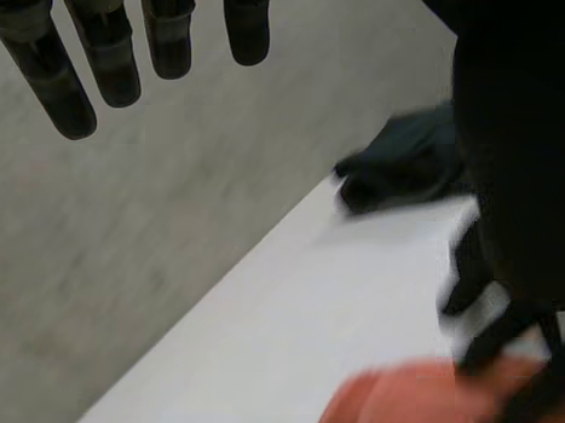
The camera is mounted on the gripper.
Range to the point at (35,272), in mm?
The camera is 602mm from the point at (35,272).
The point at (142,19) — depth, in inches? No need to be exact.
Close to 30in.
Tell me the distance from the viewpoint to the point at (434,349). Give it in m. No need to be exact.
The depth is 0.35m.
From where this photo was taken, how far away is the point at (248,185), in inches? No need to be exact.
The camera is 34in from the point at (248,185).
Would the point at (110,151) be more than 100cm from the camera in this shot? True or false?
False.
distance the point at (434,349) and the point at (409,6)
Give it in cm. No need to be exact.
118cm
